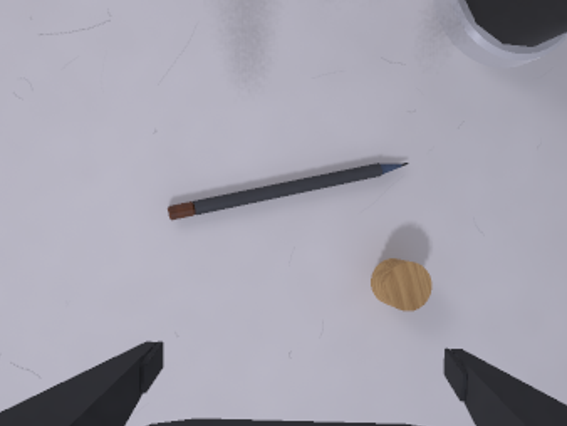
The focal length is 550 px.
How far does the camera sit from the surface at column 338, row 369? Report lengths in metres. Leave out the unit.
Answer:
0.312
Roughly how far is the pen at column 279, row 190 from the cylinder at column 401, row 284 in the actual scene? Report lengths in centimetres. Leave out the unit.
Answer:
8.4
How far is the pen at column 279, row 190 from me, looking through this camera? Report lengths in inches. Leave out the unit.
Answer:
11.7
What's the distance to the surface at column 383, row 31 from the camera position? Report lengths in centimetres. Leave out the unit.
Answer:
31.8
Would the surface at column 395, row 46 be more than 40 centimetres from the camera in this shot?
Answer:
No
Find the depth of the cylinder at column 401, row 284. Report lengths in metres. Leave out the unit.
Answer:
0.296
